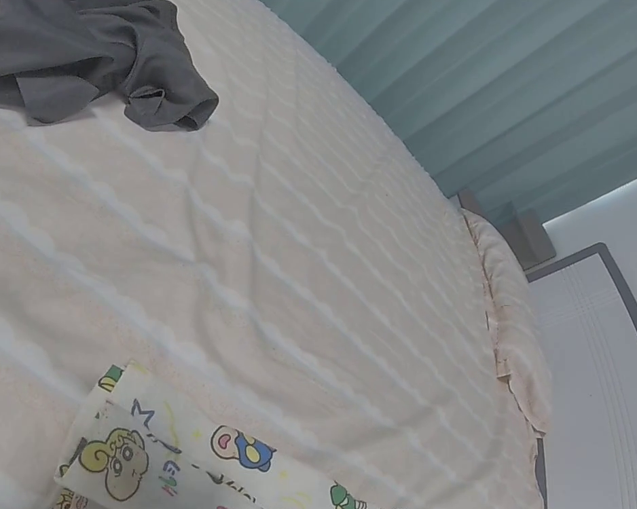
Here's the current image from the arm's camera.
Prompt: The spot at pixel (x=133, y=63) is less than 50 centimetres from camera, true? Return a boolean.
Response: true

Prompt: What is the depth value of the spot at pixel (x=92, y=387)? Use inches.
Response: Looks like 7 inches.

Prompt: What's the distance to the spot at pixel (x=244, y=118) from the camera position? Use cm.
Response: Depth: 51 centimetres.

